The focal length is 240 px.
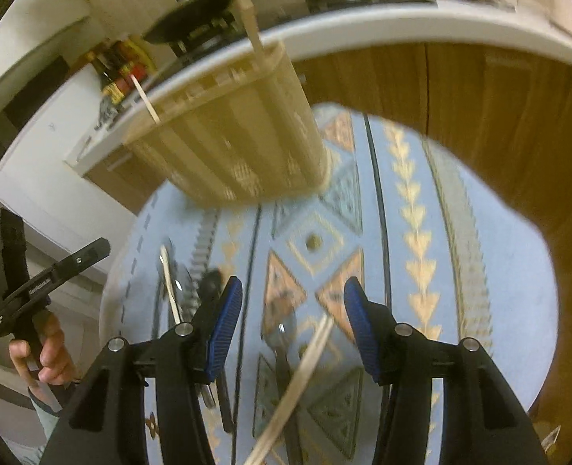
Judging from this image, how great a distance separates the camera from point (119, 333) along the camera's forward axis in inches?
11.09

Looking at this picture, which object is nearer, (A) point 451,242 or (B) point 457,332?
(B) point 457,332

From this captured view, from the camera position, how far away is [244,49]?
0.309 m

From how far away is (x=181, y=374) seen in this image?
5.8 cm

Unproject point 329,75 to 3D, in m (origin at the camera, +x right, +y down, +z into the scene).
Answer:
(0.074, -0.272, 0.350)

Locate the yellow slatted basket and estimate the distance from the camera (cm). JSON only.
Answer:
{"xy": [237, 147], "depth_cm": 19.5}

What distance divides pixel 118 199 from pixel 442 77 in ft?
3.266

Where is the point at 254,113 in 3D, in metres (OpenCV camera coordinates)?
(-0.024, -0.087, 0.161)

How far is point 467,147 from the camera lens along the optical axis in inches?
17.63

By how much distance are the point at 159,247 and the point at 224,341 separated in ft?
0.926

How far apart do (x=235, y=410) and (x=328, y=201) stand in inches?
8.87

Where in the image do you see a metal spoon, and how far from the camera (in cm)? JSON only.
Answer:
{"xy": [282, 347], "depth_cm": 19.1}

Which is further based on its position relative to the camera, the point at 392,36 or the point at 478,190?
the point at 392,36

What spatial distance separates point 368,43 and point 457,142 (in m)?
0.336

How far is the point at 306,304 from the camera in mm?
200

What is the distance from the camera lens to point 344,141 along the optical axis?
266 millimetres

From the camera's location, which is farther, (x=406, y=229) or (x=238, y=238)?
(x=238, y=238)

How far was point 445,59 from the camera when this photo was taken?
27.2 centimetres

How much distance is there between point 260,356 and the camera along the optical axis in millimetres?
194
